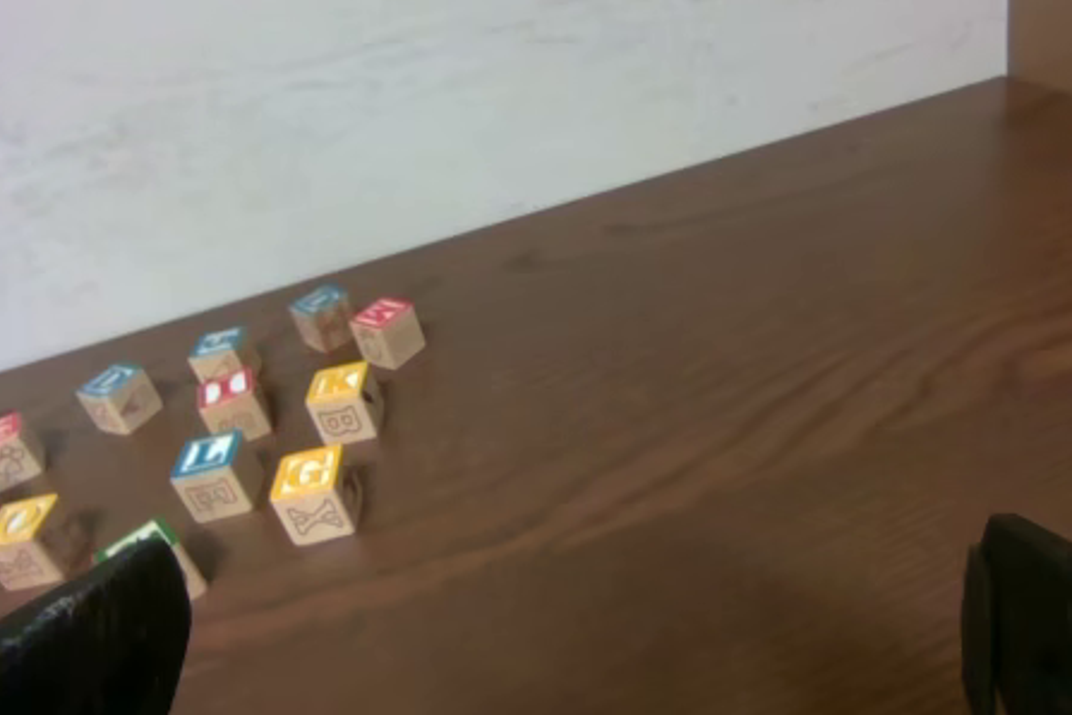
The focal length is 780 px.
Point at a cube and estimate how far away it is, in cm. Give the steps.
Location: (341, 392)
Endpoints: (338, 368), (352, 439)
Size in the image = √((352 - 338)² + (439 - 368)²) = 72 px
Actual size ≈ 3.8 cm
Depth = focal length × actual size / size in the image = 780 × 3.8 / 72 = 41.2 cm
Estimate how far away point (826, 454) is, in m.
0.338
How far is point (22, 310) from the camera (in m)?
0.571
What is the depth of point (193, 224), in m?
0.572
